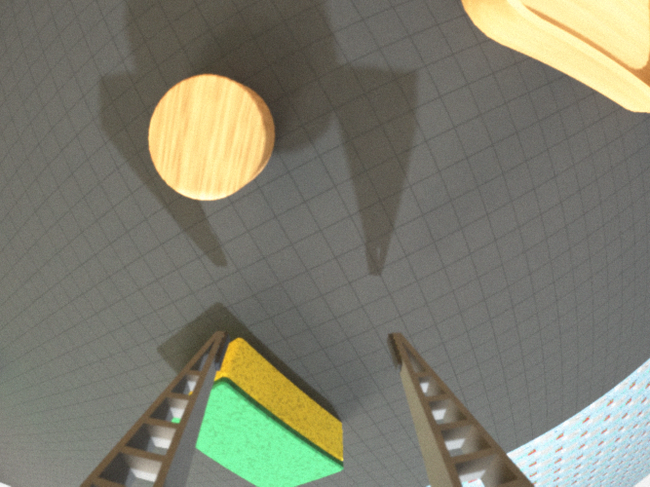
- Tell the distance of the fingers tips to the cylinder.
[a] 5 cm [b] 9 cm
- [b]
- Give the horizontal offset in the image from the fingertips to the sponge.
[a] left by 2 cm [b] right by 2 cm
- [a]
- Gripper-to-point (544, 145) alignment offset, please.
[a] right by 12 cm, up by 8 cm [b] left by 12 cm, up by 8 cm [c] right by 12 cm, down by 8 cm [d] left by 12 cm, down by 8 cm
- [a]
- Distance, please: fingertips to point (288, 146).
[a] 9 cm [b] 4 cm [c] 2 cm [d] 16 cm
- [a]
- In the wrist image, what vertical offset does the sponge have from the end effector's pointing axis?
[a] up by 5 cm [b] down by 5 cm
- [b]
